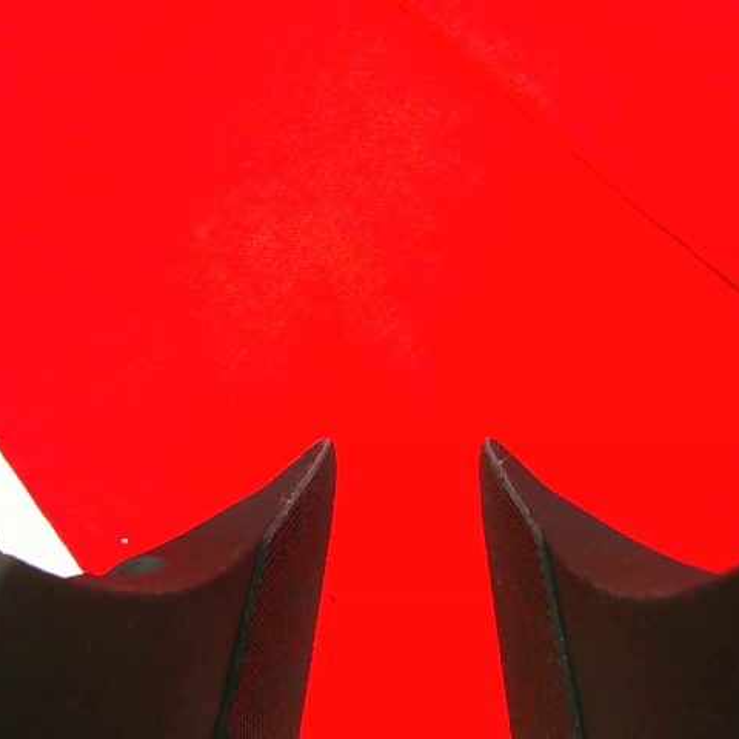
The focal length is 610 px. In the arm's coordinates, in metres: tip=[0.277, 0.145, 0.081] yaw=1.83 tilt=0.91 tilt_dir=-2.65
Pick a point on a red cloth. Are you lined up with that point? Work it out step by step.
Red cloth: pixel (228, 234)
Where the gripper would land if it went straight down: (462, 432)
Gap right in the image ≈ -0.094 m
Gap up in the image ≈ 0.076 m
Image right, in the arm's axes = (cos(yaw), sin(yaw)) = (cos(1.83), sin(1.83)) = (-0.256, 0.967)
Image up, in the arm's axes = (-sin(yaw), cos(yaw)) = (-0.967, -0.256)
Move = gap right * image right + gap up * image up = -0.094 * (-0.256, 0.967) + 0.076 * (-0.967, -0.256) = (-0.049, -0.110) m
Goal = tip + move = (0.277, 0.145) + (-0.049, -0.110) = (0.228, 0.035) m
Distance to move = sqrt((-0.049)^2 + (-0.110)^2) = 0.120 m
Lined up (within 0.02 m)? 0.120 >= 0.02, so no
